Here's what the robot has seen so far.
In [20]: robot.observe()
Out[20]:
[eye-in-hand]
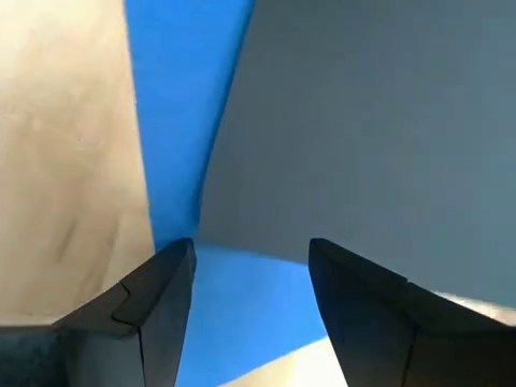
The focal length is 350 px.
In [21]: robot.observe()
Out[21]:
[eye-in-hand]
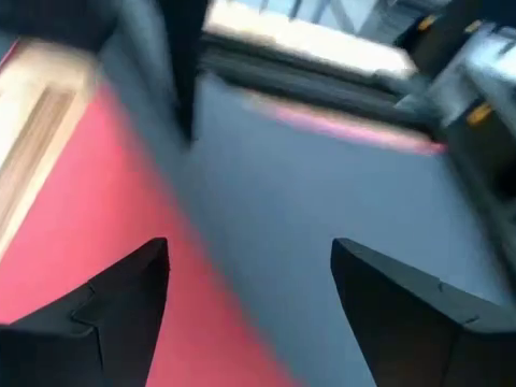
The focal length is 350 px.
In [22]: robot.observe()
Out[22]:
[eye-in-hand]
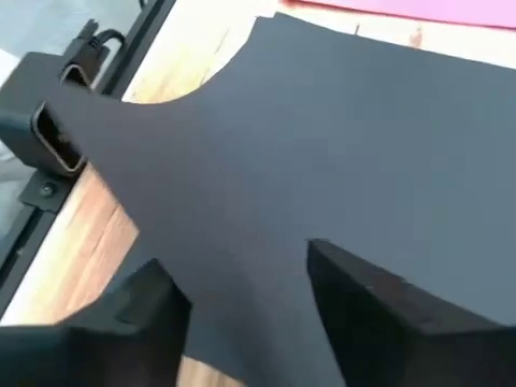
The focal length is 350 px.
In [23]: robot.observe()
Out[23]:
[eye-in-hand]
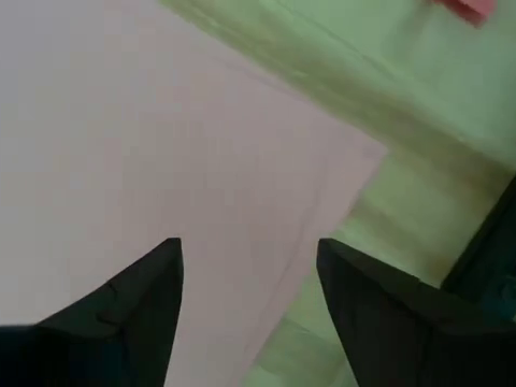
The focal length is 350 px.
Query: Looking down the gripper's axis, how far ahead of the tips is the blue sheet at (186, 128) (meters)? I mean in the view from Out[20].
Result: 0.011 m from the fingertips.
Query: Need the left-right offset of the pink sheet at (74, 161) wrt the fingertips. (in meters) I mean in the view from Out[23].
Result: It's 0.088 m left.
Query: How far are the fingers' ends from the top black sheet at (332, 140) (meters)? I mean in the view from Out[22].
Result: The gap is 0.124 m.
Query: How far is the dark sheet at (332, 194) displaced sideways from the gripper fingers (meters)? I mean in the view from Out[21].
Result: 0.070 m right or so.
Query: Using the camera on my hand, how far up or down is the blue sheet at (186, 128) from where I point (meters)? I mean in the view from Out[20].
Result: A correction of 0.037 m up.
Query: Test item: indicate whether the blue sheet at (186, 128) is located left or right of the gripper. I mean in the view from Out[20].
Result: From what I can see, left.
